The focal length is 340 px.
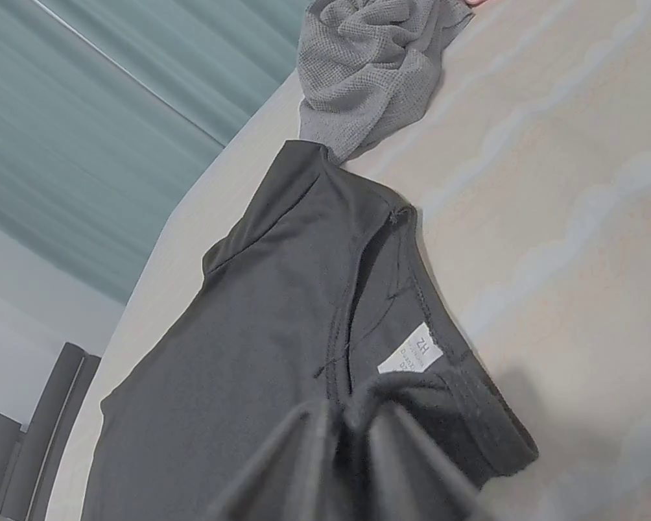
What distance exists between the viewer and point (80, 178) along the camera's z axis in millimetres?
1678

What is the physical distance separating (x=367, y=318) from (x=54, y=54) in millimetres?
1967

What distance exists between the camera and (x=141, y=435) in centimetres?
34.0

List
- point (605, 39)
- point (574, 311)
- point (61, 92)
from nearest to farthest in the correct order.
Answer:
point (574, 311) → point (605, 39) → point (61, 92)

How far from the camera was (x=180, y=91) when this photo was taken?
1396mm

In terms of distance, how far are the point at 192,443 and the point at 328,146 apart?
0.280 metres

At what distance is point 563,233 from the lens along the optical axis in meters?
0.118

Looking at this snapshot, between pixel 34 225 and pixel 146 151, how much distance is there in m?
1.141

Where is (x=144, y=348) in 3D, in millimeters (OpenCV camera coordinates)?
(-304, 152, 526)

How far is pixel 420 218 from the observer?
0.192m

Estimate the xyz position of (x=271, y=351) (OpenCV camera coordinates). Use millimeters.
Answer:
(-37, 63, 230)

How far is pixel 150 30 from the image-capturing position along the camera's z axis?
3.901 ft

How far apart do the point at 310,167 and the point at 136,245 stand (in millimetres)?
2123

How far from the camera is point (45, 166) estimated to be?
1.592m

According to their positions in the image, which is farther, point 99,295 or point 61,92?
point 99,295

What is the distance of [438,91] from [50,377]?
254.0 cm

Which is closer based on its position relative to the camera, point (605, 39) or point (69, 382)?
point (605, 39)

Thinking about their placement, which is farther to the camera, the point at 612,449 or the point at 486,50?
the point at 486,50

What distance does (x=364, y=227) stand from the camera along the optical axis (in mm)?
206

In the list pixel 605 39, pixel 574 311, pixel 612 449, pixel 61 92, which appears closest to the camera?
pixel 612 449

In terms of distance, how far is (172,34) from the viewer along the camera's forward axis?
121.4 centimetres

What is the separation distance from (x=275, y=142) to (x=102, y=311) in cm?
244.8

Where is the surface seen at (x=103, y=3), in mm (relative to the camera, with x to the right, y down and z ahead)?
(-1008, -1106, 1073)
